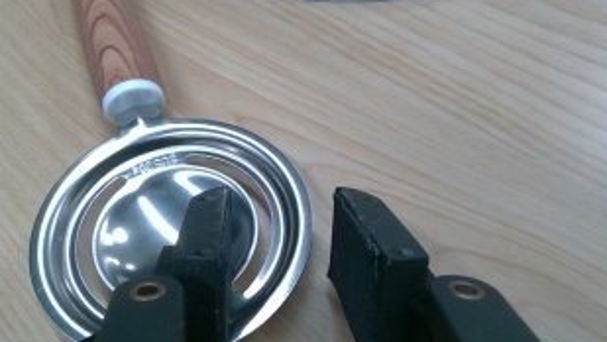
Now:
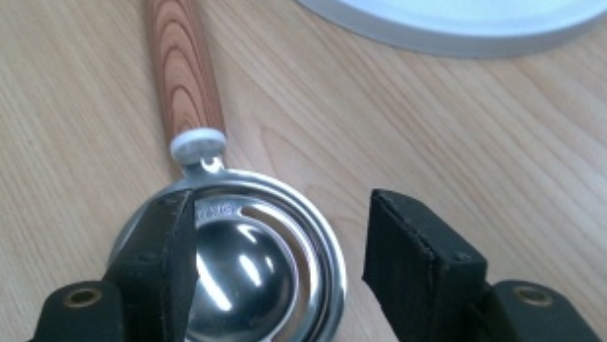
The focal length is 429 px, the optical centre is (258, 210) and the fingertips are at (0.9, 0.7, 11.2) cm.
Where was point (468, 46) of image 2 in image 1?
out of view
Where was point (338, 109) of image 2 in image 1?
[318, 76]
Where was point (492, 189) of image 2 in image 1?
[523, 113]
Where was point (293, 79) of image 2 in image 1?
[260, 61]
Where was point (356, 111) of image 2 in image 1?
[338, 73]
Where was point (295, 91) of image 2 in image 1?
[265, 72]
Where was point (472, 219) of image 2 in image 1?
[510, 150]
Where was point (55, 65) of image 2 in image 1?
[0, 115]
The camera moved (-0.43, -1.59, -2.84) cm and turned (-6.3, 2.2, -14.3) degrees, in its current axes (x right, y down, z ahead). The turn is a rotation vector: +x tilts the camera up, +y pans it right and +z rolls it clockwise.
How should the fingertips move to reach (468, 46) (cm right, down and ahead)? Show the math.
In image 1: out of view, so can't triangulate
Estimated depth ≈ 18.3 cm
Right of the camera ≈ 9.1 cm
Down from the camera ≈ -7.1 cm
Offset = (right, down, depth) - fingertips = (9.1, -7.1, 18.3) - (0.9, 0.7, 11.2) = (8.2, -7.8, 7.1) cm
Is that point where the fingertips would close? no
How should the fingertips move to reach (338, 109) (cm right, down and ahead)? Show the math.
In image 1: (318, 76)
Lens distortion: small
Without the rotation = (318, 76) rotated by (6.3, -2.2, 14.3) degrees = (342, 42)
Shift in y = 42 - 109 = -67 px
Pixels from centre = 42 - 210 = -168 px
Depth = (focal length * move down - pixels from centre * move ahead) / shift = (429 * (-1.59) - (-168) * (-2.84)) / (-67) = (-682.11 - 477.12) / (-67) = -1159.23 / (-67) = 17.3 cm
Right of the camera = (x - centre x) * depth / focal length = (338 - 258) * 17.3 / 429 = 3.2 cm
Down from the camera = (y - centre y) * depth / focal length = (109 - 210) * 17.3 / 429 = -4.1 cm
Offset = (right, down, depth) - fingertips = (3.2, -4.1, 17.3) - (0.9, 0.7, 11.2) = (2.3, -4.8, 6.1) cm
Is that point where the fingertips would close? no
